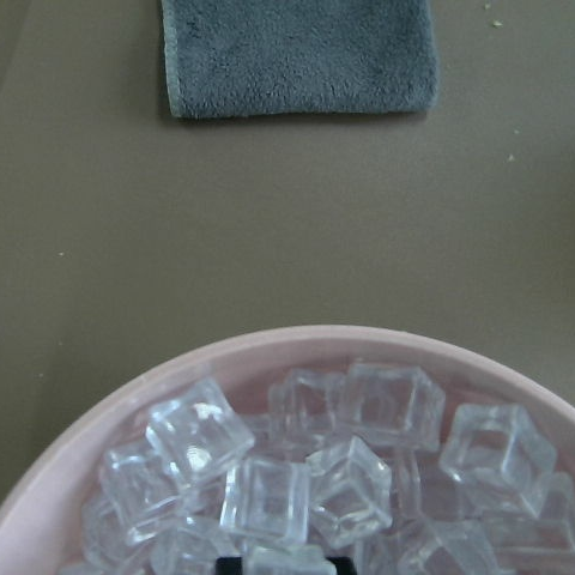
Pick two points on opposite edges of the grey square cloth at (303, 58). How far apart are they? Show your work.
Real span ≈ 12.1 cm
Opposite edges: (165, 58), (436, 58)
Span in the image = 436 - 165 = 271 px
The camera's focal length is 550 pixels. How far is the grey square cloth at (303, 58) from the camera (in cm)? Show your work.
Depth = focal length * real span / span in the image = 550 * 12.1 / 271 = 24.6 cm
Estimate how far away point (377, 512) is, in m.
0.16
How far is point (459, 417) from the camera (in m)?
0.16
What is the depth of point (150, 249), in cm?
25.1
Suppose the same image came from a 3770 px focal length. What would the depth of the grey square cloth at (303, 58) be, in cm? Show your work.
Depth = focal length * real span / span in the image = 3770 * 12.1 / 271 = 168.3 cm
